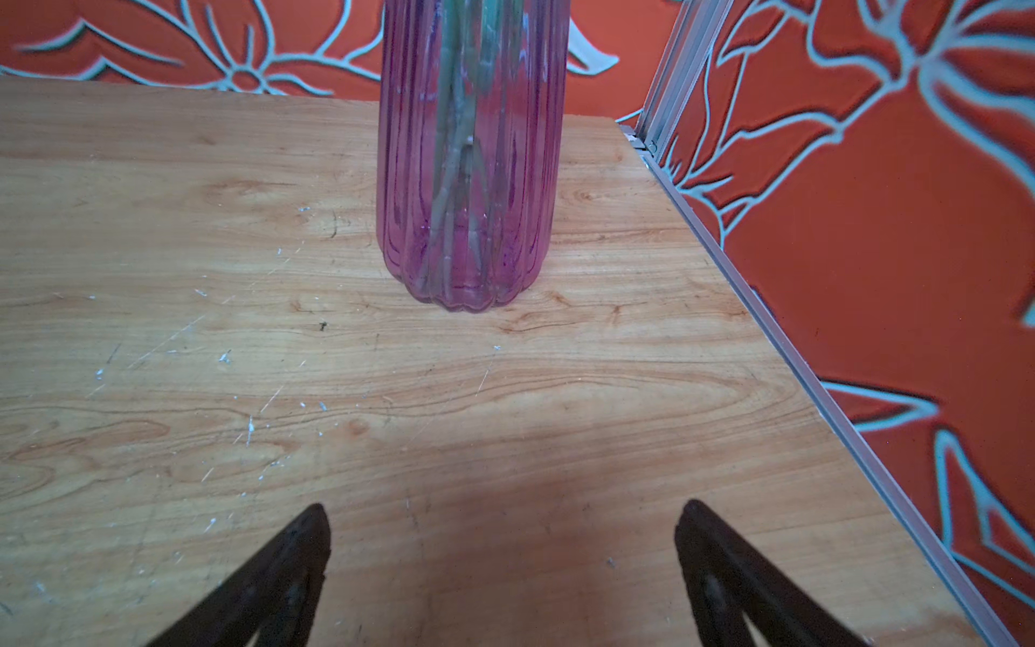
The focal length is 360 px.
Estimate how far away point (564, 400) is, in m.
0.197
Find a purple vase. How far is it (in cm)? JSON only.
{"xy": [468, 167], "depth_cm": 16.3}
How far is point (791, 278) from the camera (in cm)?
31.5
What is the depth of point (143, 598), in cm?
12.7
